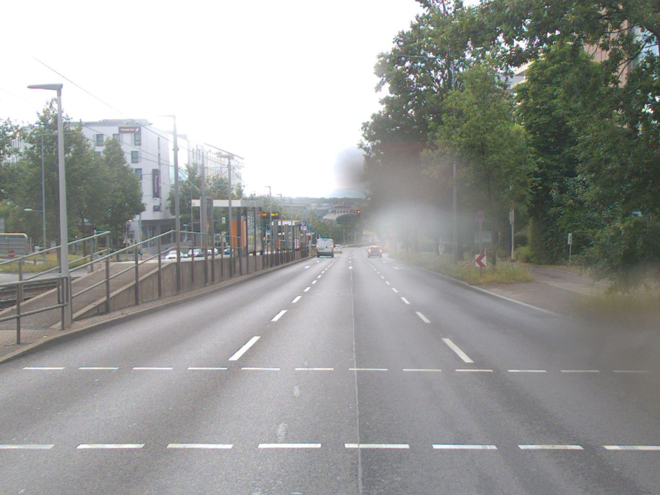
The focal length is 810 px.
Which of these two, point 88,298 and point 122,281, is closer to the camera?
point 88,298

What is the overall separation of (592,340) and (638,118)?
18.1 ft

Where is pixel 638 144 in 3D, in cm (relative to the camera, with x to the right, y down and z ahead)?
(666, -213, 1714)

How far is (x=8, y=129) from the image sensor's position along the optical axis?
55518 millimetres

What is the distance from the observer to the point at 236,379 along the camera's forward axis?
9503mm

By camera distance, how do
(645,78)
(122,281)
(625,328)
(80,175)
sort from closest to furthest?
(625,328)
(645,78)
(122,281)
(80,175)

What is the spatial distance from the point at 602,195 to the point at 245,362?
882 cm

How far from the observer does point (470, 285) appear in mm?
32769

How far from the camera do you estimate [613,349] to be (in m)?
12.6

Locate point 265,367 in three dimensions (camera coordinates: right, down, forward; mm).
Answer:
(-840, 1501, 10628)

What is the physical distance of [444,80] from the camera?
45.4 meters

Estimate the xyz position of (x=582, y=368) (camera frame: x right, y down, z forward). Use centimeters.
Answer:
(334, 153, 1052)

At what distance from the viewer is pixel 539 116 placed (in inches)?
1905

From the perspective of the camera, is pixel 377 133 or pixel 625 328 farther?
pixel 377 133

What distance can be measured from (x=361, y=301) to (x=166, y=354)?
41.0ft

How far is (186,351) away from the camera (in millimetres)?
12297

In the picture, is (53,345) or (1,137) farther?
(1,137)

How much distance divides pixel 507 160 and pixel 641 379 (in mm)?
26462

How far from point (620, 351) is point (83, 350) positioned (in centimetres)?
824

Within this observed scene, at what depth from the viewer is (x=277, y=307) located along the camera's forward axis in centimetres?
2095

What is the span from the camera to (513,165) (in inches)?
1393

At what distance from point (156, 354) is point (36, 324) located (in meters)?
4.36

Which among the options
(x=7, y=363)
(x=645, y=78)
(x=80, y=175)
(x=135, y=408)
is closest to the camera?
(x=135, y=408)
